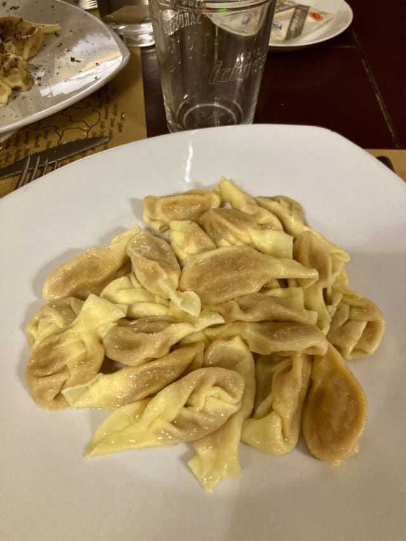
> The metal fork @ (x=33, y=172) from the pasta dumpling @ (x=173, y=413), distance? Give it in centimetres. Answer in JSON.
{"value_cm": 18.0}
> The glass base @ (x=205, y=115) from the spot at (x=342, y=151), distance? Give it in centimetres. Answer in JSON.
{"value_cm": 10.4}
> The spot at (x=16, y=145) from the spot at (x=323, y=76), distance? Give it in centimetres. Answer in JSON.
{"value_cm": 23.6}
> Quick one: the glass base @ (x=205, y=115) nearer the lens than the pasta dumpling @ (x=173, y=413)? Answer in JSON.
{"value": false}
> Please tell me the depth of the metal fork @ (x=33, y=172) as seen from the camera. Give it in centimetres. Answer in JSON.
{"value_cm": 40.2}
